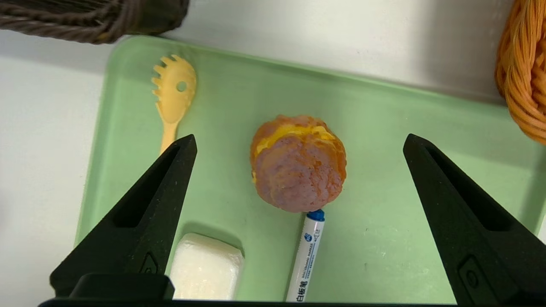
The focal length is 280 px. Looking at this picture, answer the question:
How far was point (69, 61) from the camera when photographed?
0.934 feet

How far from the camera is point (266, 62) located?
0.813 feet

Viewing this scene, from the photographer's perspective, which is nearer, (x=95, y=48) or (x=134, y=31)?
(x=134, y=31)

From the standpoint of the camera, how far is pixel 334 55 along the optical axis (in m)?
0.242

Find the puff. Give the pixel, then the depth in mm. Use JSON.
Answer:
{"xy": [298, 163], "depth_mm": 185}

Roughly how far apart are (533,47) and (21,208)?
17.43 inches

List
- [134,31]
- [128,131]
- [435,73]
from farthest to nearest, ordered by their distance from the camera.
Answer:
[128,131], [435,73], [134,31]

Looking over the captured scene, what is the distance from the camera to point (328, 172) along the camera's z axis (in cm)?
18.9

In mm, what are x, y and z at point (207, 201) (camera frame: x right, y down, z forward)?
(-64, 42, 262)

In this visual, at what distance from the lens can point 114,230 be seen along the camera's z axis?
2.98 inches

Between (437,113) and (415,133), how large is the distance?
0.025m

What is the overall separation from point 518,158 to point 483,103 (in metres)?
0.053

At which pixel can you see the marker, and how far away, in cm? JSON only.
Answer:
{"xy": [306, 260], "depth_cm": 23.0}

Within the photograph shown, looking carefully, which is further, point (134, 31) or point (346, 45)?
point (346, 45)

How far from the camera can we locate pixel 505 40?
20.7 centimetres

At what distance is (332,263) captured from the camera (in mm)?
244

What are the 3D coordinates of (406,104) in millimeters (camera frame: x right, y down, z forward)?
(111, -45, 235)

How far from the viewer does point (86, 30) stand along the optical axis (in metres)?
0.162

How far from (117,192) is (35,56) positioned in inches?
6.75
